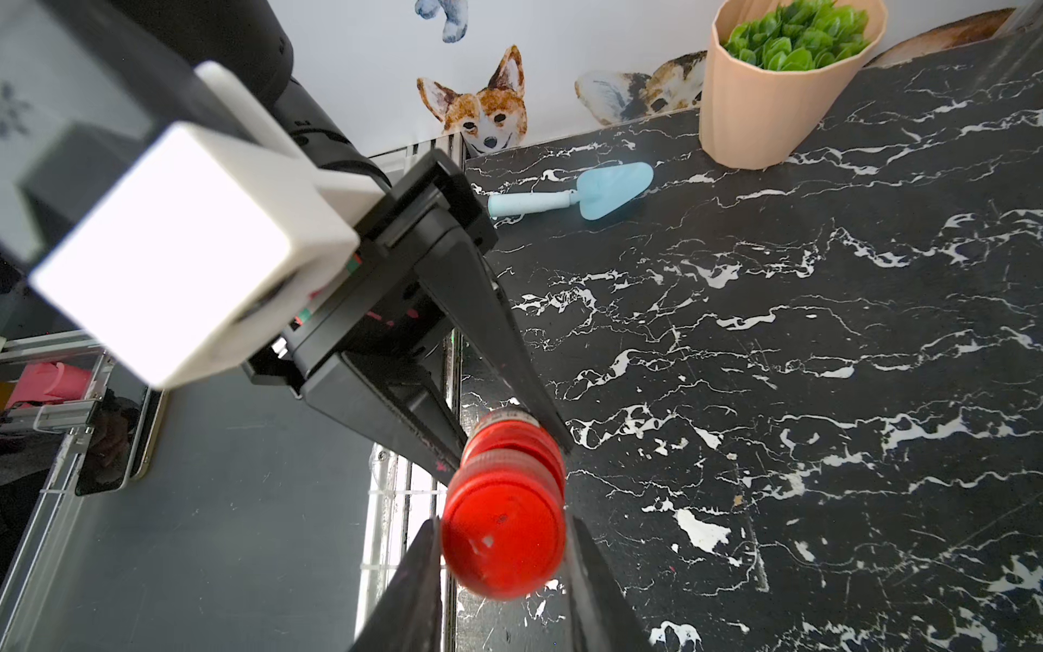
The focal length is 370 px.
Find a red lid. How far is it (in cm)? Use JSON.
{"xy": [505, 506], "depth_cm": 8.9}
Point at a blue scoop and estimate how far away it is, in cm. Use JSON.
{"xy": [606, 186], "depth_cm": 44.2}
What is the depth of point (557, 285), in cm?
42.7
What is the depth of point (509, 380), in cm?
12.2
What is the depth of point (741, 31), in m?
0.361
